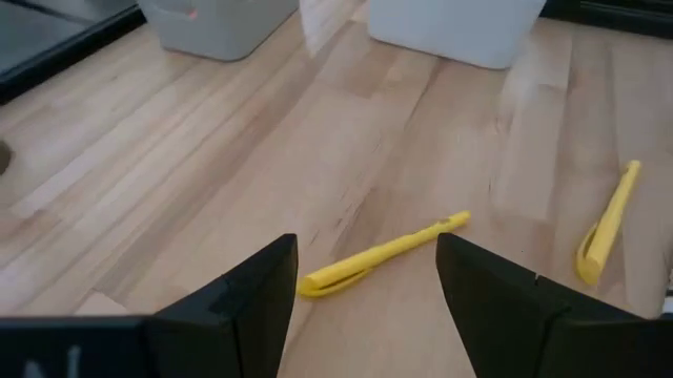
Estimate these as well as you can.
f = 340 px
The actual distance between the spot at column 278, row 338 and the spot at column 511, row 315 is close to 2.1 inches.
Of the spot at column 589, row 142 and the spot at column 390, row 79, the more remote from the camera is the spot at column 390, row 79.
The distance between the camera and the spot at column 511, row 315 comes out to 2.7 inches.
